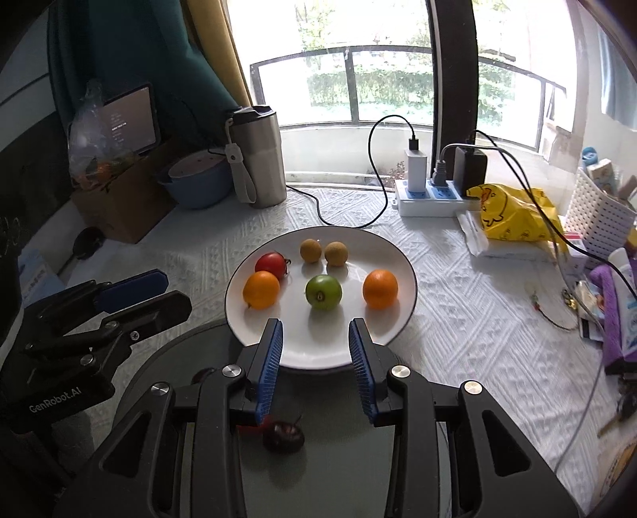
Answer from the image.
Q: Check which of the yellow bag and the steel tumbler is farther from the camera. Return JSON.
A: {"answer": "steel tumbler"}
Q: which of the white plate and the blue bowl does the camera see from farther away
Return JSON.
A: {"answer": "blue bowl"}
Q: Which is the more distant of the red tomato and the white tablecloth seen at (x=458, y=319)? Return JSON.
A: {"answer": "red tomato"}
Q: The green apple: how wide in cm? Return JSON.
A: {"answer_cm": 3.3}
